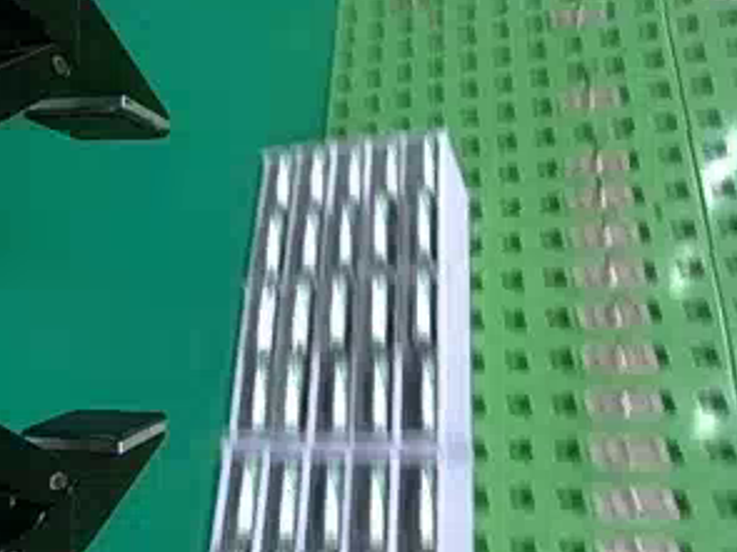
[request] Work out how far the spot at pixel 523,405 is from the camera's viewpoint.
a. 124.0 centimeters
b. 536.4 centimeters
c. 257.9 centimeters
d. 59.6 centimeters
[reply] d.
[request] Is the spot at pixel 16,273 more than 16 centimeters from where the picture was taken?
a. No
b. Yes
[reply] b.
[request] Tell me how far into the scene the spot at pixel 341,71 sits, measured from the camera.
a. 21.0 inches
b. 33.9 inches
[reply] b.
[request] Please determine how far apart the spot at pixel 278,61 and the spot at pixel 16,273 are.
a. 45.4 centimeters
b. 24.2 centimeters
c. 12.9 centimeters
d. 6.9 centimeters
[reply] a.
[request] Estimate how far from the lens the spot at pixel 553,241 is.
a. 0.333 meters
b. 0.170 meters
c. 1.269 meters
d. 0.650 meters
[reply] d.
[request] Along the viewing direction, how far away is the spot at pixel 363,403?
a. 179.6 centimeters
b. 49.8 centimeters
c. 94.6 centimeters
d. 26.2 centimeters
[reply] b.
